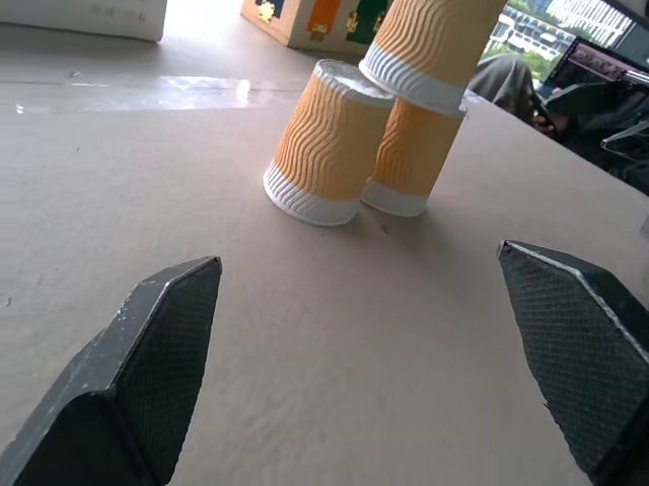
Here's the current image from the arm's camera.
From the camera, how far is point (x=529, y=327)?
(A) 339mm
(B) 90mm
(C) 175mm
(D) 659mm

(B) 90mm

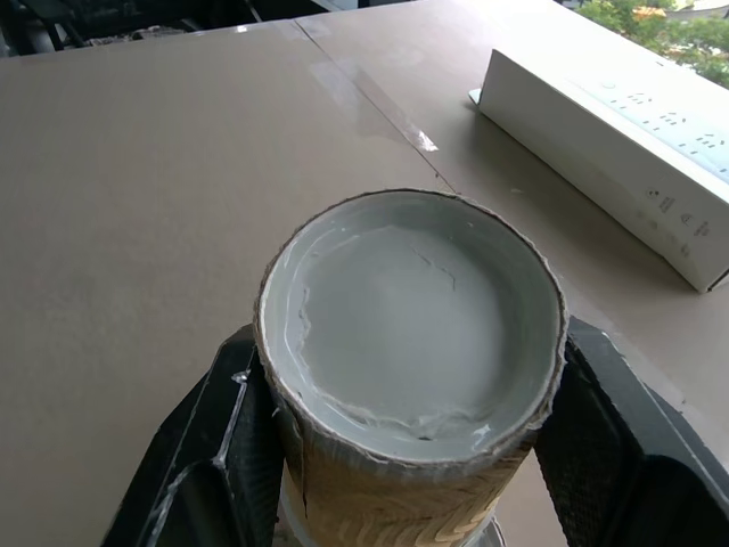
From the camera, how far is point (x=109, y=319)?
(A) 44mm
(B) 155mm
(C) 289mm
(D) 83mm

(C) 289mm

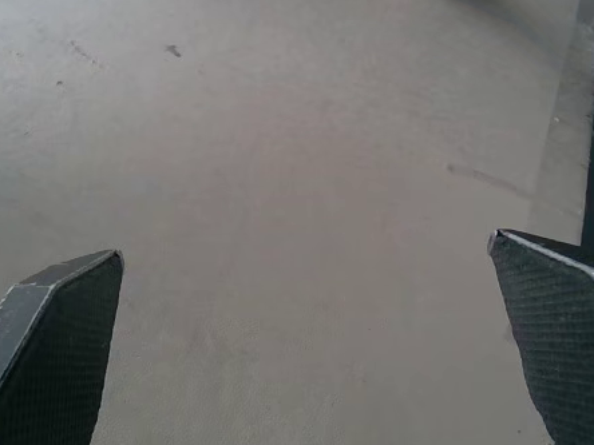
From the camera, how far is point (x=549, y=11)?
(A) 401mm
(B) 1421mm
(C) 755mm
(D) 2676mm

(A) 401mm

